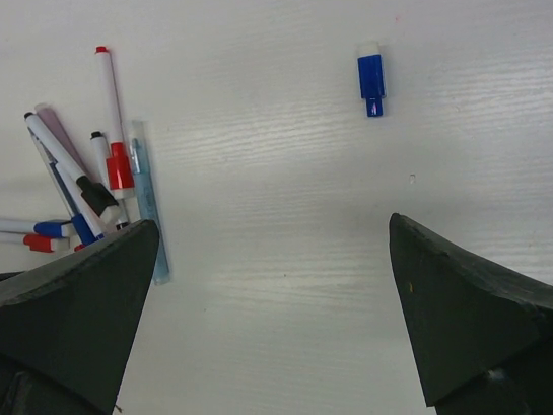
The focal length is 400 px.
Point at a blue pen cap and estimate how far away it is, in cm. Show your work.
Position in the image: (370, 64)
Edge pixels: (367, 42), (375, 116)
Span in the image = √((375 - 367)² + (116 - 42)²) = 74 px
Physical span ≈ 4.3 cm
Distance from the camera = focal length × physical span / span in the image = 400 × 4.3 / 74 = 23.2 cm
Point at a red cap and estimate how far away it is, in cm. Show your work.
Position in the image: (118, 165)
Edge pixels: (115, 143), (122, 187)
Span in the image = √((122 - 115)² + (187 - 143)²) = 45 px
Physical span ≈ 3.2 cm
Distance from the camera = focal length × physical span / span in the image = 400 × 3.2 / 45 = 28.4 cm
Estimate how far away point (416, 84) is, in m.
0.222
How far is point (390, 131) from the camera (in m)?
0.229
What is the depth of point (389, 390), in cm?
24.1
